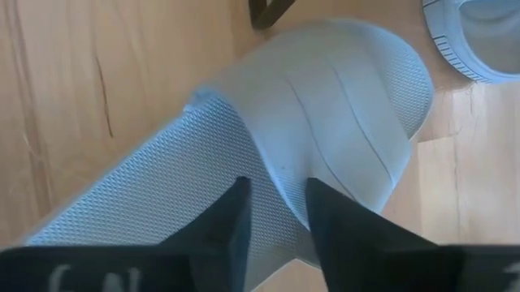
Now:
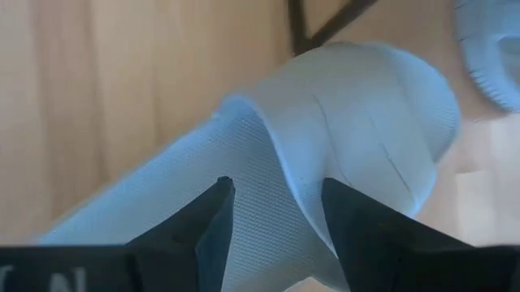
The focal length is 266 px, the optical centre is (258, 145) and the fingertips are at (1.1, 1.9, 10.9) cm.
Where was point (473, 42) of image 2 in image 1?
[437, 8]
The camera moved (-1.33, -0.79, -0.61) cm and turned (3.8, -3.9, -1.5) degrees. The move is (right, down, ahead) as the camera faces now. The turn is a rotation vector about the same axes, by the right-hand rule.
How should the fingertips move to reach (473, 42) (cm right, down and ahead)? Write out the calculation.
Match in image 1: (437, 8)
Lens distortion: small
Without the rotation = (437, 8) rotated by (-3.8, 3.9, 1.5) degrees = (462, 28)
Shift in y = 28 - 42 = -14 px
Pixels from centre = 28 - 145 = -117 px
Depth = (focal length · move down - pixels from centre · move ahead) / shift = (266 · (-0.79) - (-117) · (-0.61)) / (-14) = (-210.14 - 71.37) / (-14) = -281.51 / (-14) = 20.1 cm
Right of the camera ≈ 16.4 cm
Down from the camera ≈ -7.9 cm
From the fingertips = (right, down, depth) - fingertips = (16.4, -7.9, 20.1) - (1.1, 1.9, 10.9) = (15.3, -9.8, 9.2) cm
Between the fingers? no
